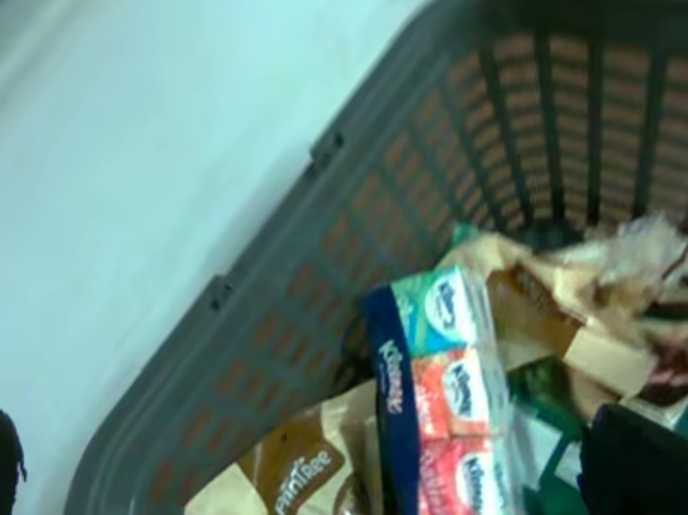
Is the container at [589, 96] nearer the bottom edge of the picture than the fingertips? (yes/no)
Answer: no
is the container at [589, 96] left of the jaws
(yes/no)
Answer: no
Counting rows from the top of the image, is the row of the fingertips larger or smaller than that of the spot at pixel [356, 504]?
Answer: smaller
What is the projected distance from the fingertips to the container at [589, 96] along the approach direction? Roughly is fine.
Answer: 12 inches
